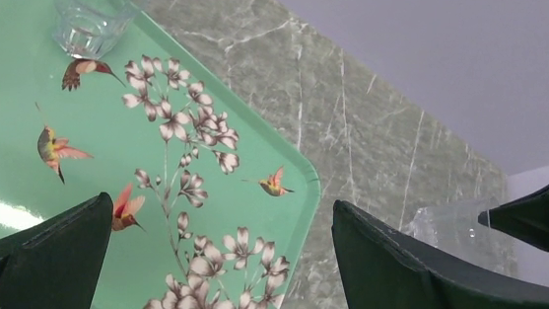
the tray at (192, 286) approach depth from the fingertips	8cm.
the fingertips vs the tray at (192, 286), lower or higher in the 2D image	Higher.
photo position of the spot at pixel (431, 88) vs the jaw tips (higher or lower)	Higher.
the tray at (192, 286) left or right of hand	Left.
